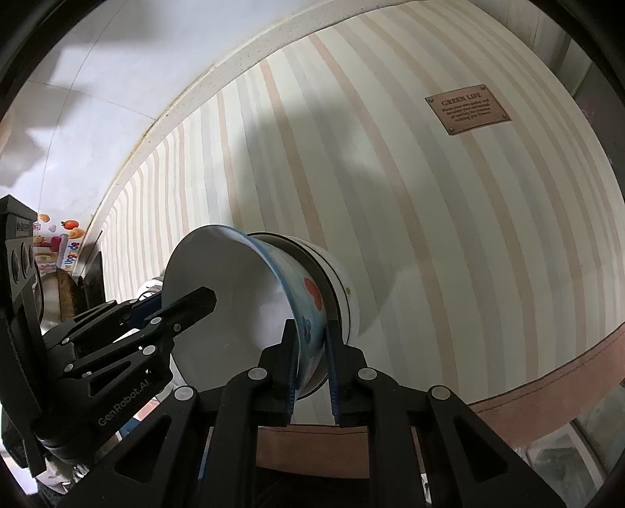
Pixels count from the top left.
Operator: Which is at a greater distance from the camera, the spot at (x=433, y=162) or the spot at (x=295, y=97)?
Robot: the spot at (x=295, y=97)
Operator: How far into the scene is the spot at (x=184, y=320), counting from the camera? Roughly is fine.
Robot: 13 centimetres
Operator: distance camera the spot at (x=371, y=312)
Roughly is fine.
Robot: 21 centimetres
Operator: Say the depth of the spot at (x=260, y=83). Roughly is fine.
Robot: 26 centimetres
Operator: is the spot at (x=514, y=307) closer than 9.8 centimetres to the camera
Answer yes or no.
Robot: no
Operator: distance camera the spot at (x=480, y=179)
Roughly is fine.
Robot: 17 centimetres
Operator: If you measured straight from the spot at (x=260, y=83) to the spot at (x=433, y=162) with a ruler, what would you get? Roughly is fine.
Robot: 26 centimetres
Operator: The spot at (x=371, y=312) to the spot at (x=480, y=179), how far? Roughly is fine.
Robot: 16 centimetres
